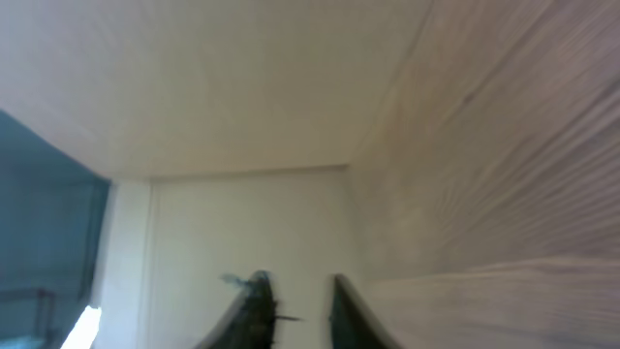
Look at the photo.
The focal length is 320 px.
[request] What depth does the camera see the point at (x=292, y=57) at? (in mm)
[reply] 551
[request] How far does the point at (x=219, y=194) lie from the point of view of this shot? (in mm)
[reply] 1056
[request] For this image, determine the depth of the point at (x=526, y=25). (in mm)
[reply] 307
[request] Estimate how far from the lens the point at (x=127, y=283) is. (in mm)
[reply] 937
